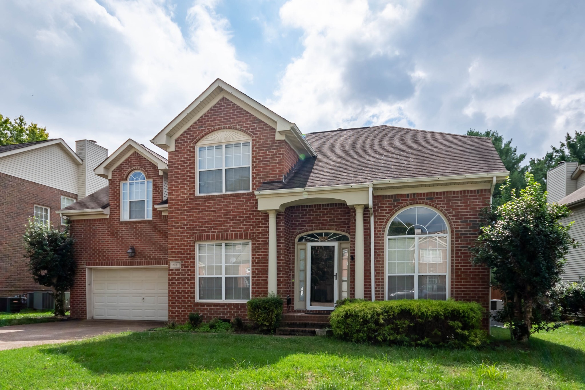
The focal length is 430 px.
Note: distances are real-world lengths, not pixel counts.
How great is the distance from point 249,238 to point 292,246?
4.28 ft

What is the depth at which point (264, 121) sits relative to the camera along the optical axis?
508 inches

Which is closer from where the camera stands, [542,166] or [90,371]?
[90,371]

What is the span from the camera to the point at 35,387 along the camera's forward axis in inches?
255

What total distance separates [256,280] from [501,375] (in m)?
7.09

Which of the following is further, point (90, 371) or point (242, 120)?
point (242, 120)

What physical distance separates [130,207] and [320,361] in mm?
10637

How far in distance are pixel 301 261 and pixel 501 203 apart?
6604mm

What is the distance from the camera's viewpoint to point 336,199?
470 inches

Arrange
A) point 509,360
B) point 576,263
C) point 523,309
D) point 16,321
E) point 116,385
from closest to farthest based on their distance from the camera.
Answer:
point 116,385, point 509,360, point 523,309, point 16,321, point 576,263

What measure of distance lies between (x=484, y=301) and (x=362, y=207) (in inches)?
147

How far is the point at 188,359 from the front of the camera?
7.94 m

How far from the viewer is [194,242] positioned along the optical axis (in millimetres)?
13133

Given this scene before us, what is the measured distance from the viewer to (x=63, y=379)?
685 centimetres

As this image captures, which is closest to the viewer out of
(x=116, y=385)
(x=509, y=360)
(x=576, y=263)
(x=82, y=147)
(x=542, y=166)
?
(x=116, y=385)

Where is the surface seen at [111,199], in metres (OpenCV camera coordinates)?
(-6.68, 0.15, 15.94)

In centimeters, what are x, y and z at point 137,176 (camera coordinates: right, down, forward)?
(-567, -69, 1581)

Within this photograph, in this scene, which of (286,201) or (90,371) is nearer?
(90,371)

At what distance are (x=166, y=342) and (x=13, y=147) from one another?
15.0 m

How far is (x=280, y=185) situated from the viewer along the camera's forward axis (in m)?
12.3

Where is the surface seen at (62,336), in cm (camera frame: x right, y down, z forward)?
(-610, 375, 1147)

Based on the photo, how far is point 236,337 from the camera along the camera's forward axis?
10.2 m

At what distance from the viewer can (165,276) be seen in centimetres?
1541
